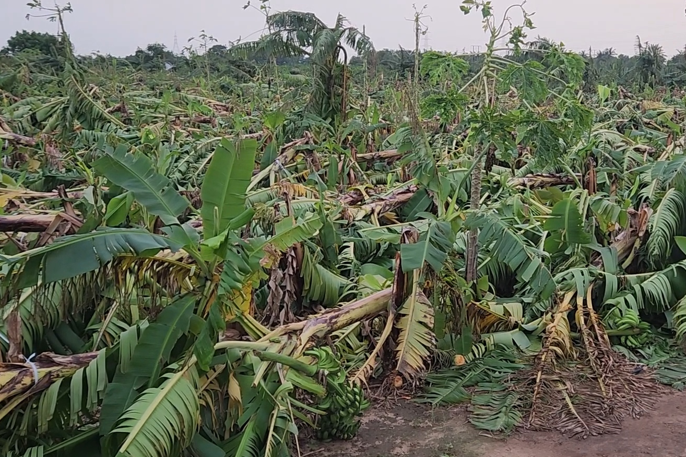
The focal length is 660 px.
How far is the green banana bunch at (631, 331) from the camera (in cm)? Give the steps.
Edge pixels: (608, 328), (651, 328)
Actual size ≈ 32.1 cm
Size in pixels = 651 - 608 = 43 px
Distance from the camera = focal length * actual size / size in pixels = 660 * 32.1 / 43 = 492.7 cm
